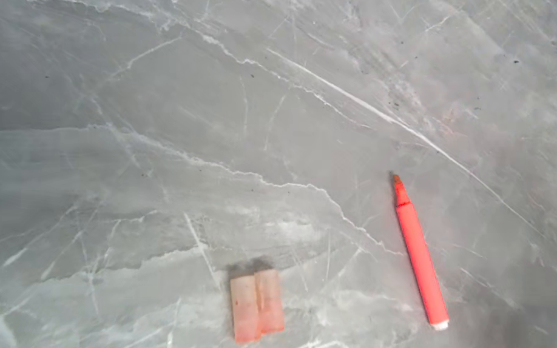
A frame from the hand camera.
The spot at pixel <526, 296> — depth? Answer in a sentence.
The estimated depth of the spot at pixel <526, 296> from the camera is 14.3 inches.
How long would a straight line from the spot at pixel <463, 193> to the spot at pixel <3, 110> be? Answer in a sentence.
A straight line from the spot at pixel <463, 193> to the spot at pixel <3, 110> would be 13.6 inches long.
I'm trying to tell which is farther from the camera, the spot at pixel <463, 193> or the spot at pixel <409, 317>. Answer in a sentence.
Ranking the spot at pixel <463, 193> and the spot at pixel <409, 317> by depth, the farther comes out as the spot at pixel <463, 193>.
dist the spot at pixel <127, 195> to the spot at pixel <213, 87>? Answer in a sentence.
The vector from the spot at pixel <127, 195> to the spot at pixel <213, 87> has a length of 3.6 inches.
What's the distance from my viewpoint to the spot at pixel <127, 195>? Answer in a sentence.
The range from the camera to the spot at pixel <127, 195> is 10.4 inches.
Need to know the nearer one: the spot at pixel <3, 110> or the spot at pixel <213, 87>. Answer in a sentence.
The nearer to the camera, of the spot at pixel <3, 110> and the spot at pixel <213, 87>, is the spot at pixel <3, 110>.
